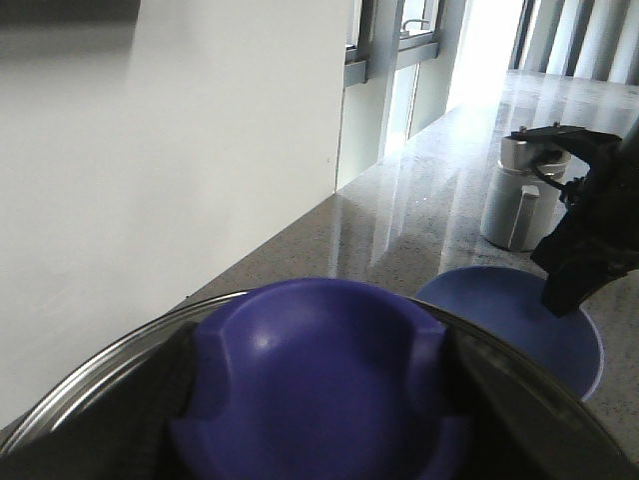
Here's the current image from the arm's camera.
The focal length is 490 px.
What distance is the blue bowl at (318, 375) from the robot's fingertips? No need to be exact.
10 mm
